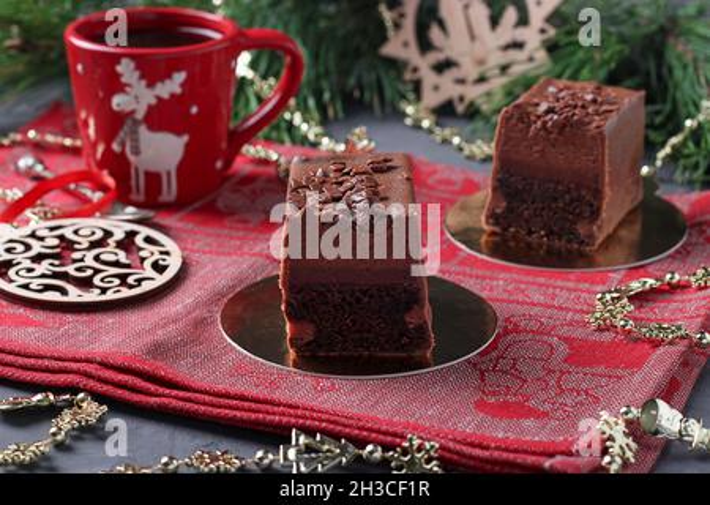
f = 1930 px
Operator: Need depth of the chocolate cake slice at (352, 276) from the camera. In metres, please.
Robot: 0.737 metres
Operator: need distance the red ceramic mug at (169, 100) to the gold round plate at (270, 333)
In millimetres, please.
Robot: 152 millimetres
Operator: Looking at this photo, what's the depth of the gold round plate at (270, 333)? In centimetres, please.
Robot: 75.7 centimetres
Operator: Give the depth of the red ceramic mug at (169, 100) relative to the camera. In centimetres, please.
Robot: 86.1 centimetres
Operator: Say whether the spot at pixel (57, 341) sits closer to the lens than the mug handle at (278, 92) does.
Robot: yes
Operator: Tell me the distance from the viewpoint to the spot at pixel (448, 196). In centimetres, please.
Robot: 90.0 centimetres
